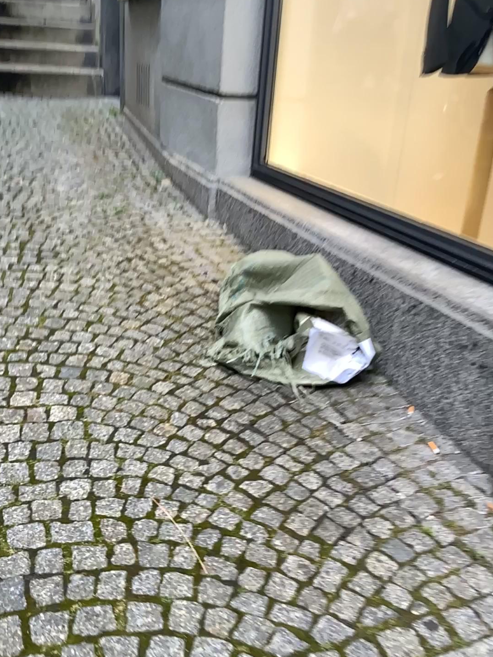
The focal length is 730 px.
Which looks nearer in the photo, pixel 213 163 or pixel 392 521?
pixel 392 521

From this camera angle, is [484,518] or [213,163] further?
[213,163]

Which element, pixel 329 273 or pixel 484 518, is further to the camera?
pixel 329 273

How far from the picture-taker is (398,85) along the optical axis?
10.2 ft

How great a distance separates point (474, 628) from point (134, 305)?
1.33m

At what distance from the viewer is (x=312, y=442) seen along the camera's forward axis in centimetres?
162

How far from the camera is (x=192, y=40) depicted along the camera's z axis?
3143 millimetres

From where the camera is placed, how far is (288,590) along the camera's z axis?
48.2 inches

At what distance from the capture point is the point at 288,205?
241 cm

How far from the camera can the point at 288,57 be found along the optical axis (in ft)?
9.50

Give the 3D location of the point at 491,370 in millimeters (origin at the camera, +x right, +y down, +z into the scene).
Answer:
(509, 87, 1543)

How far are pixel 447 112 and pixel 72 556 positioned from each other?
90.3 inches

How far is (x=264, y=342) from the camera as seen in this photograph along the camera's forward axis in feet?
6.14

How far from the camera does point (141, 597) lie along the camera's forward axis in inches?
46.2

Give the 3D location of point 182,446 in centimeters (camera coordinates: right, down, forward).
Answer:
(-14, 25, 157)

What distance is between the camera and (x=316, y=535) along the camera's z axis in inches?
53.3

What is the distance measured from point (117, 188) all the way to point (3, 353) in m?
1.51

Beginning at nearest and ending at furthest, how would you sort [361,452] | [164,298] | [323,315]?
[361,452], [323,315], [164,298]

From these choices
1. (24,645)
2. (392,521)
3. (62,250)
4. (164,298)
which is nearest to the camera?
(24,645)

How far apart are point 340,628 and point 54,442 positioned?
0.70 m

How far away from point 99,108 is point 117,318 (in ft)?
9.85

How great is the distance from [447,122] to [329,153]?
19.7 inches

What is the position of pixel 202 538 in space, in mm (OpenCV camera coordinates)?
(-78, 377, 1309)
